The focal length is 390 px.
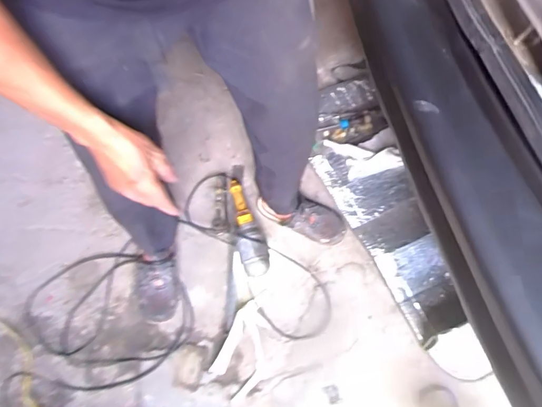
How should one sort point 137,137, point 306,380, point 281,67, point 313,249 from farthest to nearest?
point 313,249, point 306,380, point 281,67, point 137,137

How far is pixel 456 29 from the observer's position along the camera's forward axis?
0.467 meters

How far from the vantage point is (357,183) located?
1175 millimetres

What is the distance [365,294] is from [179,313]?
509 mm

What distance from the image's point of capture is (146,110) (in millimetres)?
590

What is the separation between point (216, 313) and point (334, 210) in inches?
17.56

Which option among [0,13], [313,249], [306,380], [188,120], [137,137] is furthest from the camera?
[188,120]

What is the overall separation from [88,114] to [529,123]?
1.585 ft

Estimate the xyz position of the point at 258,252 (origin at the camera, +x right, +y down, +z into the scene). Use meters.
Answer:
(-0.033, 0.131, 1.041)

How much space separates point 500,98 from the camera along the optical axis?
0.415m

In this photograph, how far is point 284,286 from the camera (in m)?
1.070

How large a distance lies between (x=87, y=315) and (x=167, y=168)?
68.2 cm

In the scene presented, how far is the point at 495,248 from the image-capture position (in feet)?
1.279

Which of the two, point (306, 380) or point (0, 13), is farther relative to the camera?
point (306, 380)

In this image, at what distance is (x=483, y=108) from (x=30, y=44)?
507mm

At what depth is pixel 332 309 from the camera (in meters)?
1.039

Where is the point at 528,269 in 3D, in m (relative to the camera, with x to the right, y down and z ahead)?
(0.246, 0.063, 0.371)

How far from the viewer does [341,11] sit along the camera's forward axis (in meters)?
1.375

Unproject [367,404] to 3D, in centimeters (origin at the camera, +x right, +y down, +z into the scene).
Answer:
(24.0, 49.8, 96.3)

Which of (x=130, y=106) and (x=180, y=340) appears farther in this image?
(x=180, y=340)

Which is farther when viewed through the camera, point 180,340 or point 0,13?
point 180,340

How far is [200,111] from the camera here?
1331 mm

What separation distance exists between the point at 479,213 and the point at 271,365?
2.452 feet
